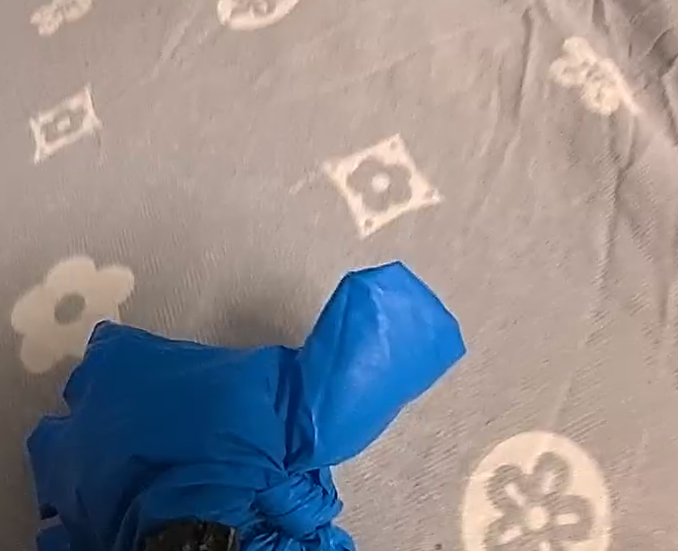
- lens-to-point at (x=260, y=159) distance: 21.5 cm.
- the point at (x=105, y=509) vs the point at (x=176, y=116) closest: The point at (x=105, y=509).
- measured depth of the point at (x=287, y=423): 11.0 cm.
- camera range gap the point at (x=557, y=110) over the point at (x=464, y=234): 2.9 cm.
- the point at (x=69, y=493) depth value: 10.7 cm.
